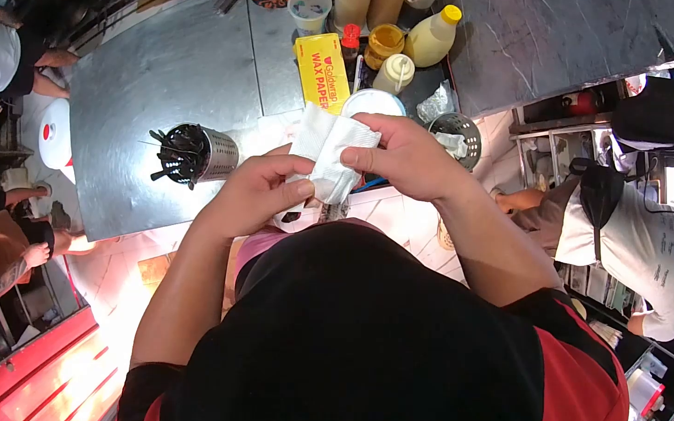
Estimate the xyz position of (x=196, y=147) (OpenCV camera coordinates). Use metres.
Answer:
(-0.275, -0.126, 0.503)

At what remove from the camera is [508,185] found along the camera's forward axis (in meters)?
1.431

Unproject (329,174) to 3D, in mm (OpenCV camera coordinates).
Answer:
(-8, -40, 315)

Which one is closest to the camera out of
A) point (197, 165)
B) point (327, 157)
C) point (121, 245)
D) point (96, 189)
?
point (327, 157)

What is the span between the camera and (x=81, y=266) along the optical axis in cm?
115.1

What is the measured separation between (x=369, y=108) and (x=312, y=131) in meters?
0.217

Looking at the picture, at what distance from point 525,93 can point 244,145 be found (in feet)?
1.969

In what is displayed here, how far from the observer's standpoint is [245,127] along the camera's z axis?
631 mm

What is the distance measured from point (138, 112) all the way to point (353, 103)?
54.5 cm

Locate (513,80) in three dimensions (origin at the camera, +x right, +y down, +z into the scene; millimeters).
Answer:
(301, -229, 382)

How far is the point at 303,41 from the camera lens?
19.98 inches

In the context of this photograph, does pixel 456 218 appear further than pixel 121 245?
No

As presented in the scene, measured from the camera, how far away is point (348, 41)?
472 mm

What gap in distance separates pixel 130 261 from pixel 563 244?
6.678ft

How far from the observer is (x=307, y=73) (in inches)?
20.64

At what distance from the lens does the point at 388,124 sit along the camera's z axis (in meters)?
0.295

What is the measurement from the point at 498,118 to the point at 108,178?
1.740m

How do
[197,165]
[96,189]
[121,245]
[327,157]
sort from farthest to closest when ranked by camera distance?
[121,245], [96,189], [197,165], [327,157]

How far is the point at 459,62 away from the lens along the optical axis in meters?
0.534

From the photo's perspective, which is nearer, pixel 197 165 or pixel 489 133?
pixel 197 165

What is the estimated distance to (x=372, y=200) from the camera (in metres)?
1.454

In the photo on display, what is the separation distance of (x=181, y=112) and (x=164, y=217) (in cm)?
27.3
